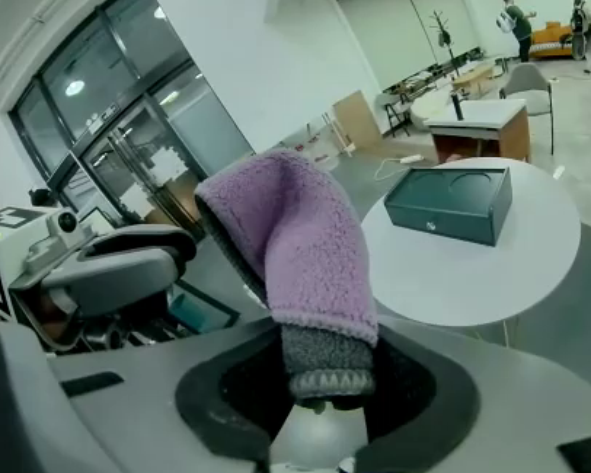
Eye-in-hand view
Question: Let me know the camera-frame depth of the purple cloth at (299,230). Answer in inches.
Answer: Maybe 4 in.

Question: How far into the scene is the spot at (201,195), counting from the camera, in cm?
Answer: I'd say 10 cm.

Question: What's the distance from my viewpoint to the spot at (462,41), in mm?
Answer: 2800 mm, roughly.

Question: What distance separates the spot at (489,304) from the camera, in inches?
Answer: About 10 in from the camera.

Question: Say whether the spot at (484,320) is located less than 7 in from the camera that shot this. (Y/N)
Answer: N

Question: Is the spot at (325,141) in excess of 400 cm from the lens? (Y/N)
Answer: N

